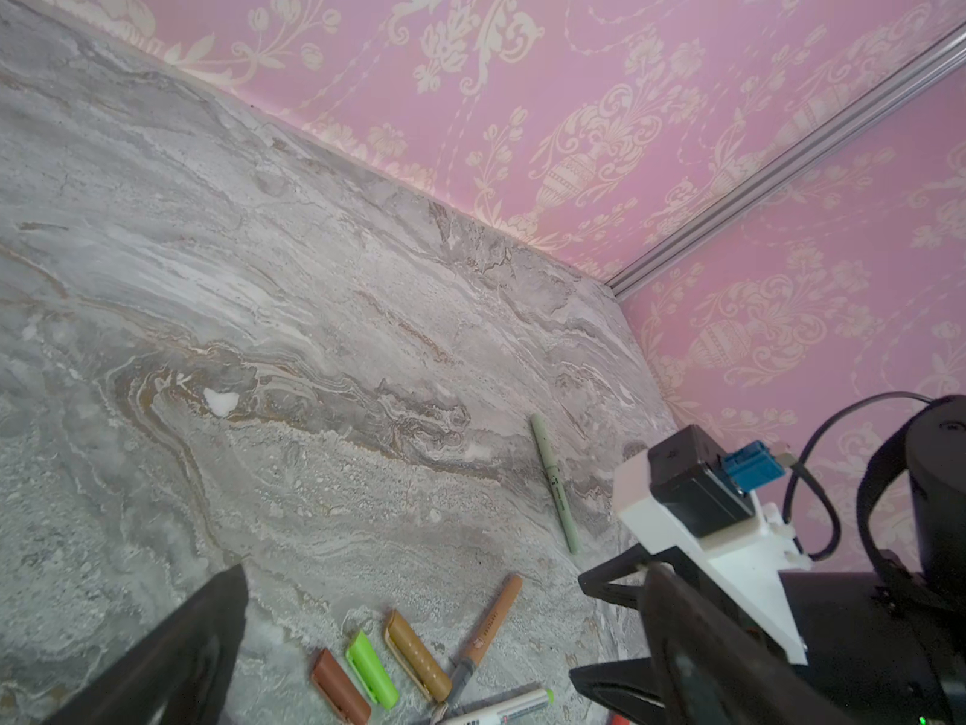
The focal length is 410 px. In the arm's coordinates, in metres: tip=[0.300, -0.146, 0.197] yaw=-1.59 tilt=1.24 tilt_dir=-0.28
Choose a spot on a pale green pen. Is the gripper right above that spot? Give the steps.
Pale green pen: pixel (555, 483)
Going straight down, the gripper lands at: (226, 655)
Gap right in the image ~ 0.277 m
Gap up in the image ~ 0.151 m
Image right, in the arm's axes = (cos(yaw), sin(yaw)) = (cos(-1.59), sin(-1.59)) = (-0.019, -1.000)
Image up, in the arm's axes = (-sin(yaw), cos(yaw)) = (1.000, -0.019)
Move = gap right * image right + gap up * image up = 0.277 * (-0.019, -1.000) + 0.151 * (1.000, -0.019) = (0.146, -0.280) m
Goal = tip + move = (0.300, -0.146) + (0.146, -0.280) = (0.446, -0.426) m
Length of the move = sqrt(0.146**2 + (-0.280)**2) = 0.316 m
Lined up (within 0.02 m)? 0.316 >= 0.02, so no
